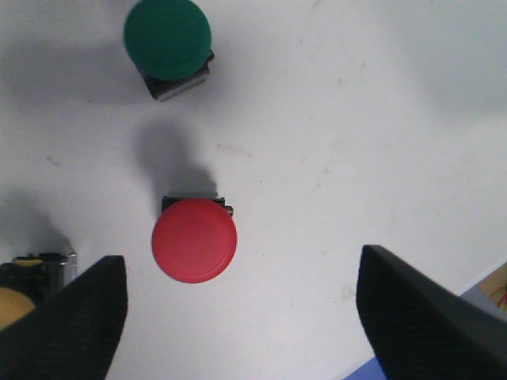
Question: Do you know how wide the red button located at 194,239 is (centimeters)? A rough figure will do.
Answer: ~4 cm

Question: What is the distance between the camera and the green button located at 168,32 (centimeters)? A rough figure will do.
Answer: ~18 cm

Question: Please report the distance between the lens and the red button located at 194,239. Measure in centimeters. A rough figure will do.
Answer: ~17 cm

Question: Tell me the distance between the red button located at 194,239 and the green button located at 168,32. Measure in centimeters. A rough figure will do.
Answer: ~9 cm

